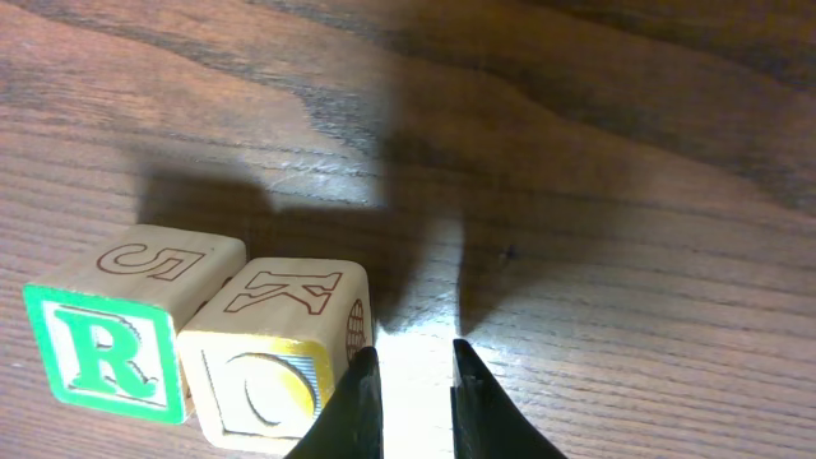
In the robot's wrist image, does the tool tip move up or down to aim at the cube at (111,306)?
Answer:
up
Give the horizontal offset in the image from the fingertips to the cube at (111,306). [inches] No need to be exact. Just the number. Use signs: + is right.
Answer:
-2
